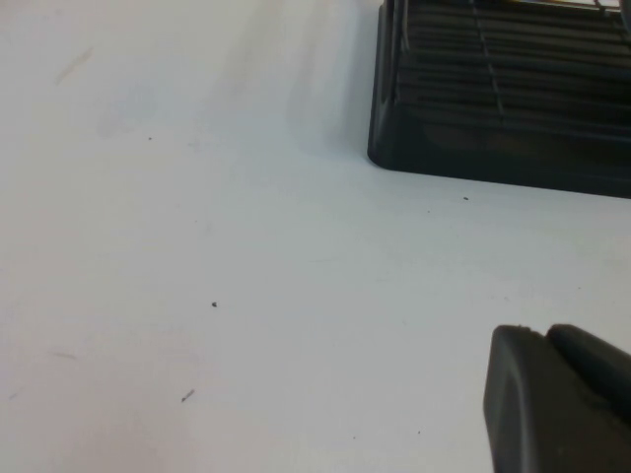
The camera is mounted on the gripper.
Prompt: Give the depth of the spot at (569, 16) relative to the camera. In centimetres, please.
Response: Depth: 50.3 cm.

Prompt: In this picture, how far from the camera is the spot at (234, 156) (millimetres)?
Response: I'd estimate 401 mm.

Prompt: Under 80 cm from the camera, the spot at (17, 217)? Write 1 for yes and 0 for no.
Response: 1

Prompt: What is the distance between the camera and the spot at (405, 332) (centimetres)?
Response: I'd say 29.9 cm.

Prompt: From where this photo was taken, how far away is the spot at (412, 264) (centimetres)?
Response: The spot at (412, 264) sits about 33.3 cm away.

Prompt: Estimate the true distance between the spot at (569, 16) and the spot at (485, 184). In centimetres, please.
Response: 21.8 cm or so.

